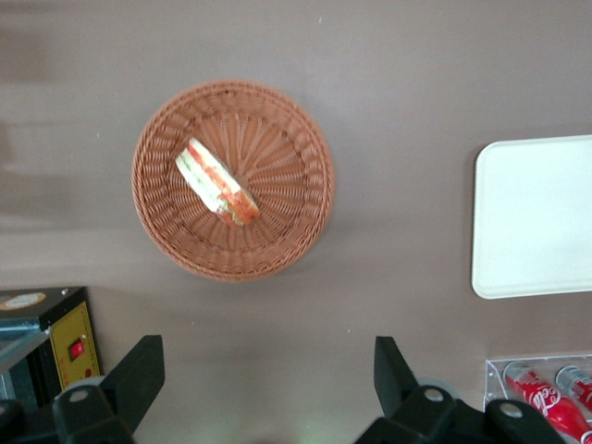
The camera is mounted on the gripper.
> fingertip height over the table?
17.0 inches
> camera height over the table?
22.9 inches
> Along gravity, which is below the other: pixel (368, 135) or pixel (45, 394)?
pixel (368, 135)
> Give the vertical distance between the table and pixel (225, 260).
1.3 inches
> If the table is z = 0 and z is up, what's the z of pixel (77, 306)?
1.4 inches
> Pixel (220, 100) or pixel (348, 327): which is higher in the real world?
pixel (220, 100)
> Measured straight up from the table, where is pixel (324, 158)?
2.1 inches
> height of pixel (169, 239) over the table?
1.7 inches
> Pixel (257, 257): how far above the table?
1.1 inches
